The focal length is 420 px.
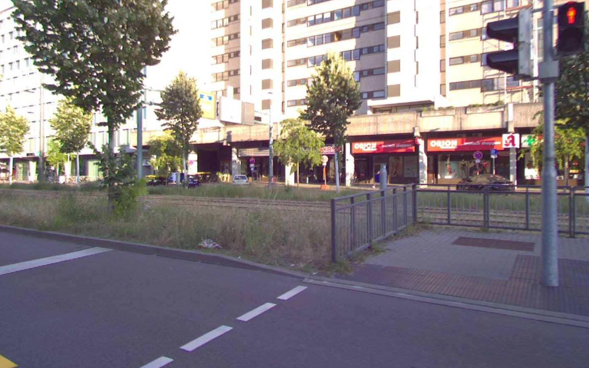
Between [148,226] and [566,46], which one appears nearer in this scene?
[566,46]

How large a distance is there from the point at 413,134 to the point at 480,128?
591 centimetres

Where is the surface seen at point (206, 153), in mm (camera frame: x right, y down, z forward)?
(-13833, -4676, 65449)

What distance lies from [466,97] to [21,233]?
1812 inches

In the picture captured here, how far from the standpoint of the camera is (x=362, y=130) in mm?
38978

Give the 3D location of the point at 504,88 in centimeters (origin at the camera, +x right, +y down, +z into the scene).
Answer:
(2219, -985, 4441)

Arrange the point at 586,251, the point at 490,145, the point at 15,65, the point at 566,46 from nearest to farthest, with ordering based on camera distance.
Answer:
the point at 566,46, the point at 586,251, the point at 490,145, the point at 15,65

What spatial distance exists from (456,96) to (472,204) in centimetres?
3507

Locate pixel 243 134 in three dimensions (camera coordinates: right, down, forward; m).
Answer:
(-5.71, -5.31, 46.23)

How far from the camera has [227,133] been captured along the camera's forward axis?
4742 centimetres

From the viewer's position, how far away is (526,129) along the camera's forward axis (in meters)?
38.0

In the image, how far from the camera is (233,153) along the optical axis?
49.0 meters

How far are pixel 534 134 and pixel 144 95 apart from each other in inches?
1265

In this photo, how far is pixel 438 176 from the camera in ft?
139

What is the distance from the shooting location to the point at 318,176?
166 feet

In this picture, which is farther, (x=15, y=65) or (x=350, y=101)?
(x=15, y=65)

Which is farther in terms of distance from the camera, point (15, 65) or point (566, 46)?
point (15, 65)

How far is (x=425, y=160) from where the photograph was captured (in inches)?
1488

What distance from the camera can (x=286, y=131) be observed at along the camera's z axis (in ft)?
119

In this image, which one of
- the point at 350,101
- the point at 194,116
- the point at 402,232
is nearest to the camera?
the point at 402,232

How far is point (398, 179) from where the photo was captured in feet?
146

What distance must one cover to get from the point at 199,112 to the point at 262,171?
28.6 m

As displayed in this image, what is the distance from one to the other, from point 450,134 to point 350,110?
2429 centimetres
